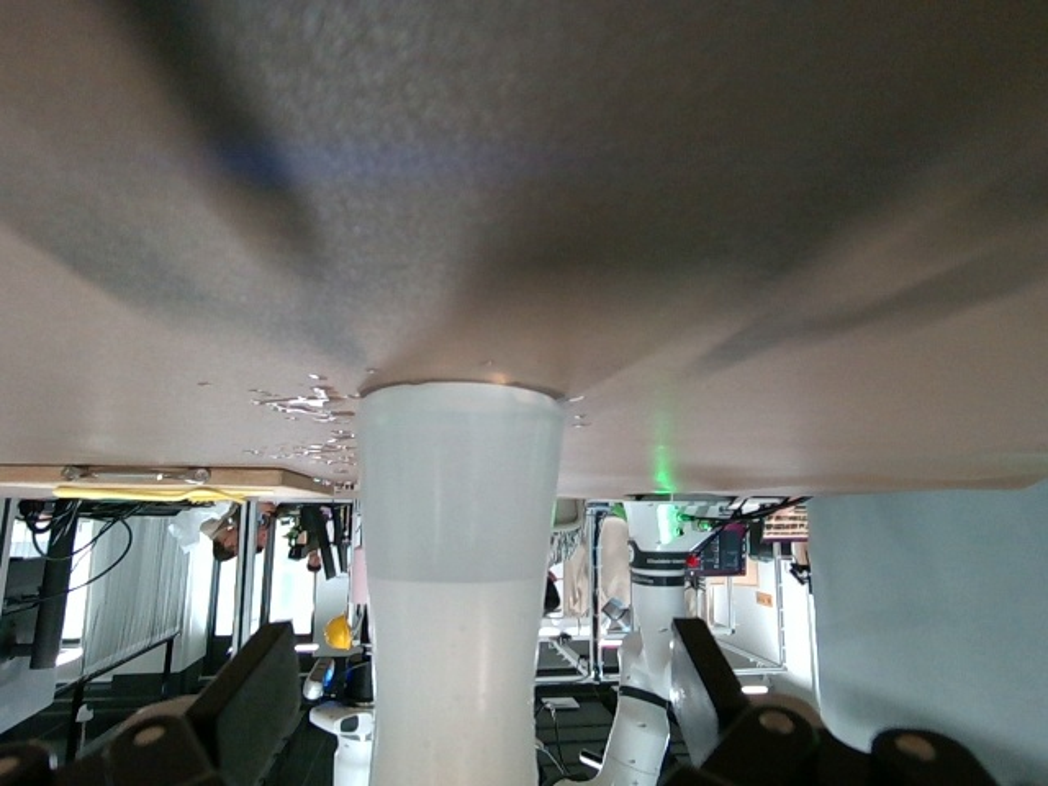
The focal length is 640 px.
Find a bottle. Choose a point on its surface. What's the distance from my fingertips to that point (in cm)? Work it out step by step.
Where the fingertips would meet: at (486, 626), depth: about 16.4 cm
Bottle: at (460, 539), depth: about 18.6 cm
Forward = object depth - fingertip depth = 18.6 - 16.4 = 2.2 cm
Right of the fingertips: about -0.9 cm
Down from the fingertips: about -1.7 cm
Distance = sqrt(forward^2 + right^2 + down^2) = sqrt(2.2^2 + (-0.9)^2 + (-1.7)^2) = 2.9 cm
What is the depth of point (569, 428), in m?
0.298
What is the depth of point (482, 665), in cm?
18.4
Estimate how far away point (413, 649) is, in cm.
18.4
